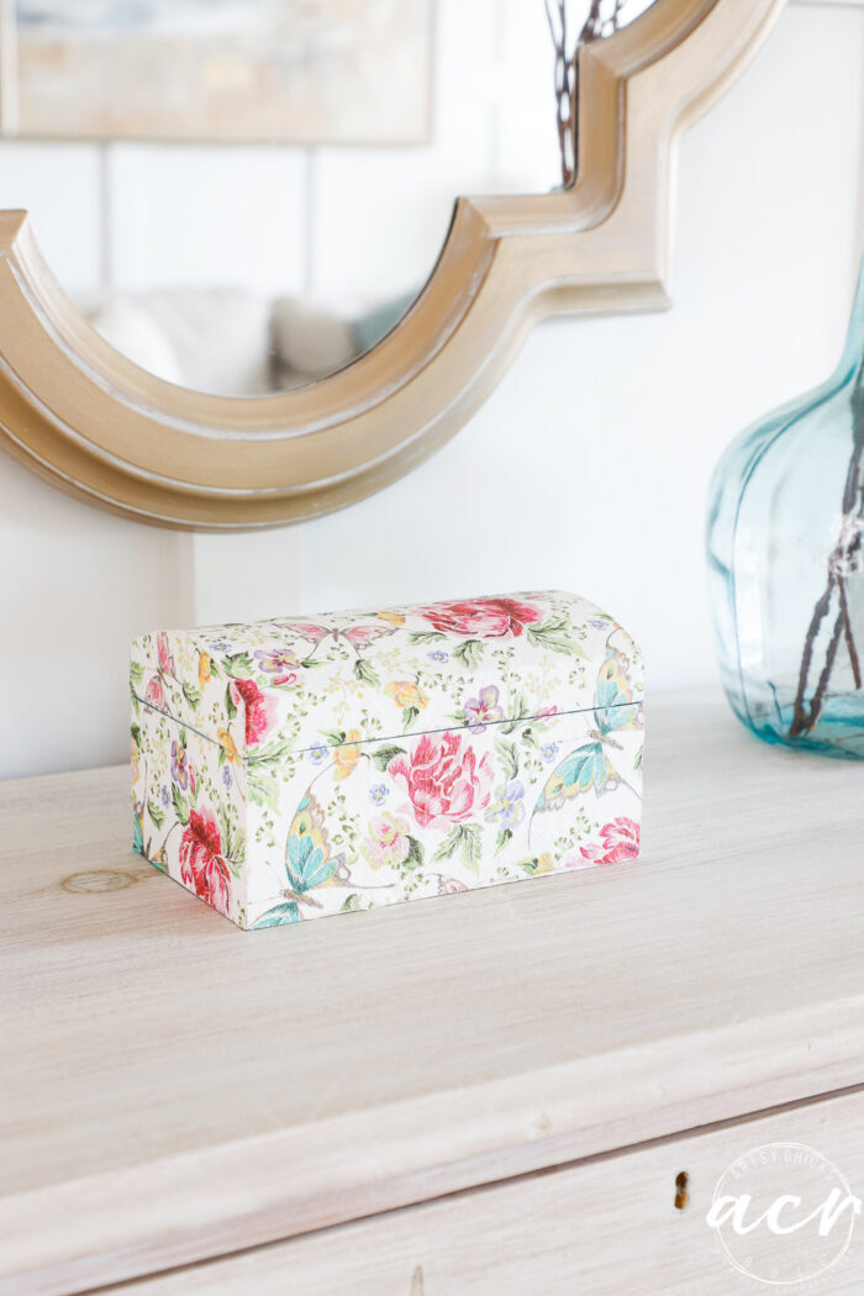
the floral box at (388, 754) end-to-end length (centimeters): 24
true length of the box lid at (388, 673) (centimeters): 24
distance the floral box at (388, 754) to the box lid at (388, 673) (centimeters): 4
